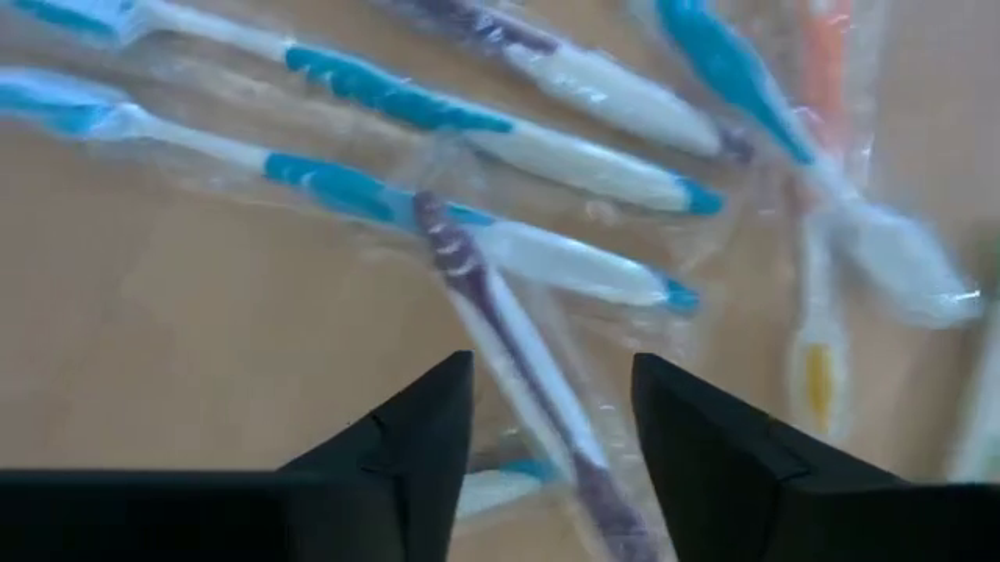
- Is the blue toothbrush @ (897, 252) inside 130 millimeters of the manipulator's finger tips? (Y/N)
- Y
